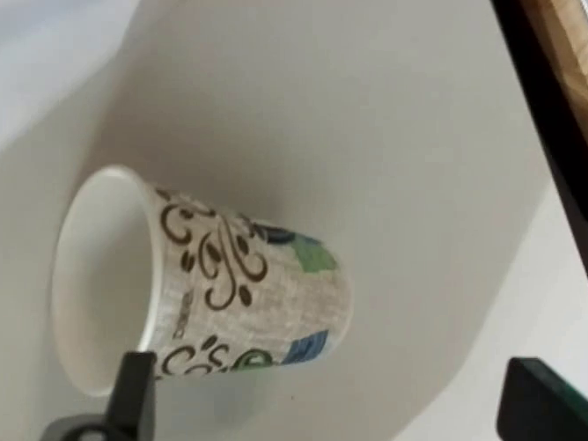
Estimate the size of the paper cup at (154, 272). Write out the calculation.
Actual size ≈ 12.5 cm
Endpoints: (51, 289), (322, 245)
Size in the image = √((322 - 51)² + (289 - 245)²) = 275 px
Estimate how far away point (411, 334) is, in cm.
39.8
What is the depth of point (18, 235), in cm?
28.0
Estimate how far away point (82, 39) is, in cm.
26.8
